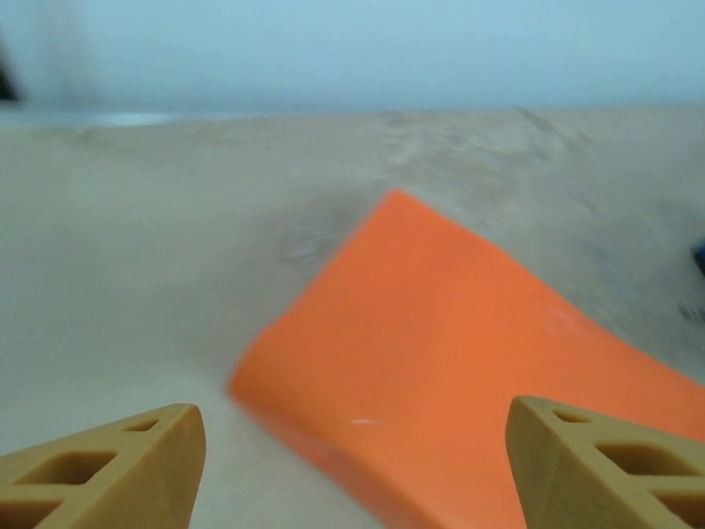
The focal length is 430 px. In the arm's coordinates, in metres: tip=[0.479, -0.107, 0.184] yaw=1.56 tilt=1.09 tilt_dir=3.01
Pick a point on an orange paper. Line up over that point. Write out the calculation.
Orange paper: pixel (390, 374)
Where the gripper would land: (275, 501)
Error right in the picture ≈ 0.040 m
Error up in the picture ≈ 0.047 m
Picture right, in the arm's axes = (cos(yaw), sin(yaw)) = (cos(1.56), sin(1.56)) = (0.011, 1.000)
Picture up, in the arm's axes = (-sin(yaw), cos(yaw)) = (-1.000, 0.011)
Move = error right · picture right + error up · picture up = 0.040 · (0.011, 1.000) + 0.047 · (-1.000, 0.011) = (-0.047, 0.041) m
Target = tip + move = (0.479, -0.107) + (-0.047, 0.041) = (0.432, -0.066) m
Length of the move = √((-0.047)² + 0.041²) = 0.062 m
Lined up before moving (within 0.02 m)? 0.062 ≥ 0.02, so no
